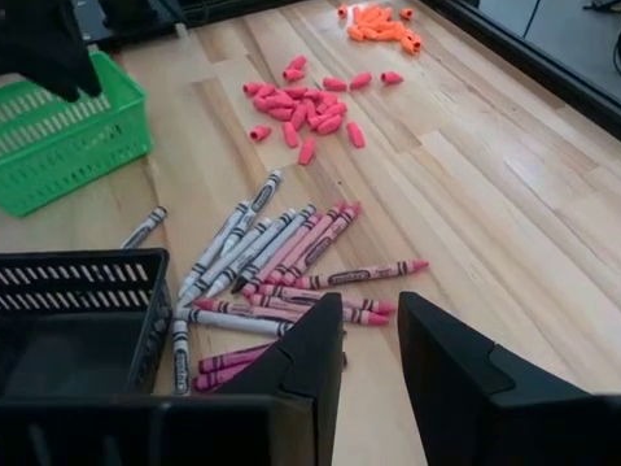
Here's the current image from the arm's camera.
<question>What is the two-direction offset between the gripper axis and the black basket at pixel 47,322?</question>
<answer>Left 20.5 cm and down 9.7 cm</answer>
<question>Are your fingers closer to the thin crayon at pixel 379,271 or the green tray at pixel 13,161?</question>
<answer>The thin crayon</answer>
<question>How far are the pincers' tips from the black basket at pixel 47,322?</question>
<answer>27.0 cm</answer>
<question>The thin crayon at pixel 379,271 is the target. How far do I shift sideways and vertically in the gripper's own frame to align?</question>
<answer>Right 1.9 cm and down 6.9 cm</answer>
